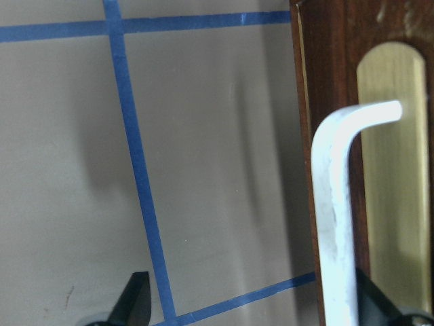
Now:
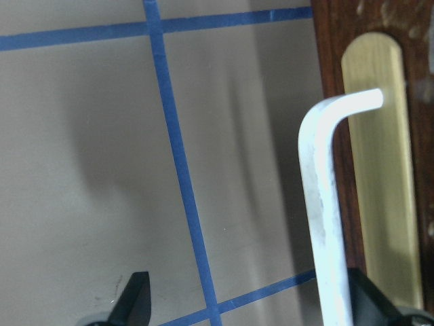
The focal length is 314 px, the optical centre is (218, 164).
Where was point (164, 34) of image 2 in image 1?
[125, 35]
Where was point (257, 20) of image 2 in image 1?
[227, 23]
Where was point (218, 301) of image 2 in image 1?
[177, 314]
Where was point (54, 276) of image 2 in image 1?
[0, 285]
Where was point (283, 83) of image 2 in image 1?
[253, 91]
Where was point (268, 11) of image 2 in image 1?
[240, 14]
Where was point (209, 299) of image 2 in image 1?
[168, 311]
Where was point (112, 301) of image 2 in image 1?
[63, 312]
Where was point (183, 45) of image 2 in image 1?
[145, 46]
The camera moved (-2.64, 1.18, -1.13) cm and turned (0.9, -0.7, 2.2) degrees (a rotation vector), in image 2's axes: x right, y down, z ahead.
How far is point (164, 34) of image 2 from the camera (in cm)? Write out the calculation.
Match in image 1: (125, 35)
Lens distortion: small
Corrected for the turn = (125, 35) rotated by (-0.9, 0.7, -2.2) degrees = (125, 45)
Parallax in x = 125 - 164 = -39 px
Pixels from centre = 125 - 218 = -93 px
Depth = (focal length * move right - pixels from centre * move ahead) / parallax = (314 * (-2.64) - (-93) * (-1.13)) / (-39) = (-828.96 - 105.09) / (-39) = -934.05 / (-39) = 23.9 cm
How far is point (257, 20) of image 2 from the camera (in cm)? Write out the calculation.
Match in image 1: (227, 23)
Lens distortion: small
Corrected for the turn = (227, 23) rotated by (-0.9, 0.7, -2.2) degrees = (225, 29)
Parallax in x = 225 - 257 = -32 px
Pixels from centre = 225 - 218 = 7 px
Depth = (focal length * move right - pixels from centre * move ahead) / parallax = (314 * (-2.64) - 7 * (-1.13)) / (-32) = (-828.96 - (-7.91)) / (-32) = -821.05 / (-32) = 25.7 cm
